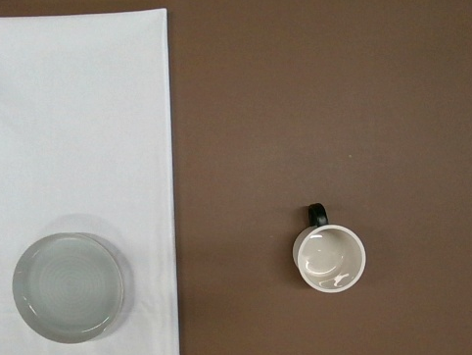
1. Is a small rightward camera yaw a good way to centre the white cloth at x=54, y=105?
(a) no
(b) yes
(a)
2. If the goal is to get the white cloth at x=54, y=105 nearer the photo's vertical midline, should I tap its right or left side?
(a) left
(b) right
(a)
